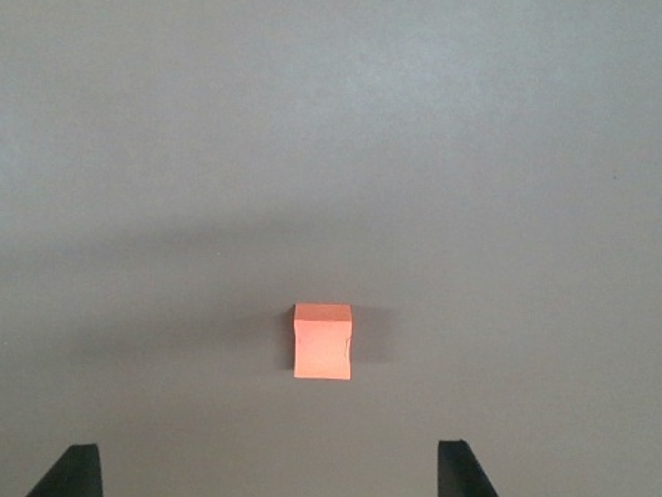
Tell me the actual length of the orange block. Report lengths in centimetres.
It comes to about 7.7 centimetres.

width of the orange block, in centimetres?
Something like 5.5 centimetres.

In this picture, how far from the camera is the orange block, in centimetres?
Somewhere near 58.7 centimetres.

